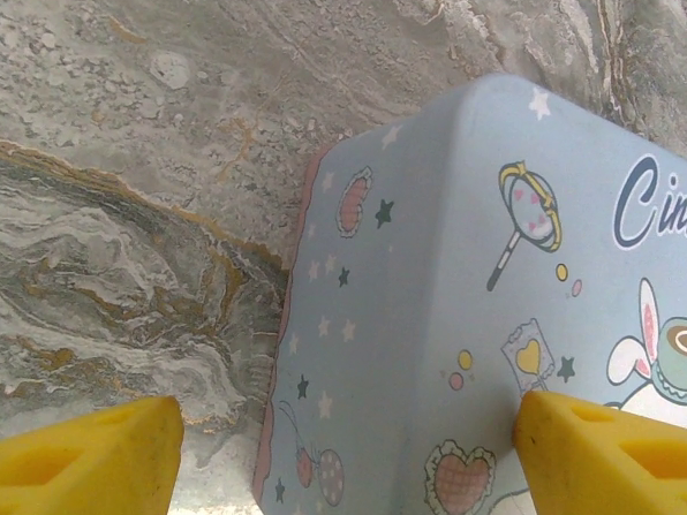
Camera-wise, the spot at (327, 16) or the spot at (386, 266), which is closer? the spot at (386, 266)
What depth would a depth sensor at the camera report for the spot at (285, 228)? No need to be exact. roughly 15 cm
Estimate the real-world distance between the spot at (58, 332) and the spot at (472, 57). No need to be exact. roughly 17 cm
